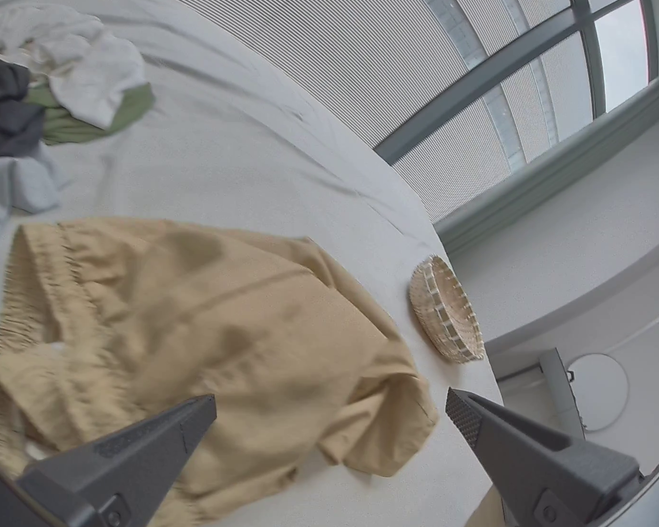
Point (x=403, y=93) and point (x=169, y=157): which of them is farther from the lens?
point (x=403, y=93)
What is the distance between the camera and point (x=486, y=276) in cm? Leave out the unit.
169.5
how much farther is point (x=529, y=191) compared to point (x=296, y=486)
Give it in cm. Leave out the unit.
126.4
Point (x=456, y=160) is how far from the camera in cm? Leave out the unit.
137.0
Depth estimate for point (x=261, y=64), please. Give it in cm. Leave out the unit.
71.6
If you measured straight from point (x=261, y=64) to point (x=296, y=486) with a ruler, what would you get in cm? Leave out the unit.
107.7
